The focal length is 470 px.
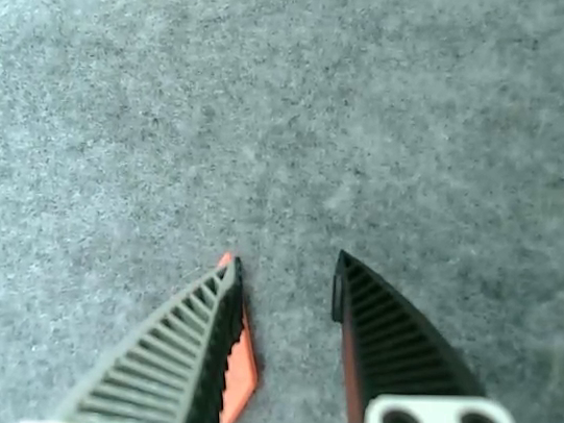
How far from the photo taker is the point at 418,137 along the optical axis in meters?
0.178

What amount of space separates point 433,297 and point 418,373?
0.085 meters

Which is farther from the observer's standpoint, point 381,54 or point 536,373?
point 381,54

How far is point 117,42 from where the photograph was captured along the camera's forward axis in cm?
19.9

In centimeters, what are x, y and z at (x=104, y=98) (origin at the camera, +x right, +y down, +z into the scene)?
(-7.3, -4.7, 19.6)

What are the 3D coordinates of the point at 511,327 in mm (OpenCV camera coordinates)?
(79, 40, 162)

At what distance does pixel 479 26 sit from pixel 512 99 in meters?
0.032

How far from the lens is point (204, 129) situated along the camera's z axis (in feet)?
0.618

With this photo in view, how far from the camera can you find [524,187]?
6.69 inches

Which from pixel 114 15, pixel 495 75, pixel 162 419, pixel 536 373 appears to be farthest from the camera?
pixel 114 15

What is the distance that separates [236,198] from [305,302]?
0.048 meters

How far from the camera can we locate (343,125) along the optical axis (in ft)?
0.596

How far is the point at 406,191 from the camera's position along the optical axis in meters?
0.175

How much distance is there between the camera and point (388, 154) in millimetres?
178

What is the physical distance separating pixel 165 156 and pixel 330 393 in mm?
109

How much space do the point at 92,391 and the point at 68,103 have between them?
5.83 inches

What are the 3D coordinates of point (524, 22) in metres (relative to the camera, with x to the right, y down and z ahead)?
(0.094, -0.073, 0.181)

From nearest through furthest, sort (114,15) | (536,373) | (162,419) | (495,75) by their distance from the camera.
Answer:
(162,419), (536,373), (495,75), (114,15)

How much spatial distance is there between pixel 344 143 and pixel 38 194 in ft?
0.408

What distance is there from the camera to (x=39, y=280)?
0.608 ft

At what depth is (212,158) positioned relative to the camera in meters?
0.186

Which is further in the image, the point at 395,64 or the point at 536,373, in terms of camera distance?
the point at 395,64

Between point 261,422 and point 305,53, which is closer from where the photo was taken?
point 261,422
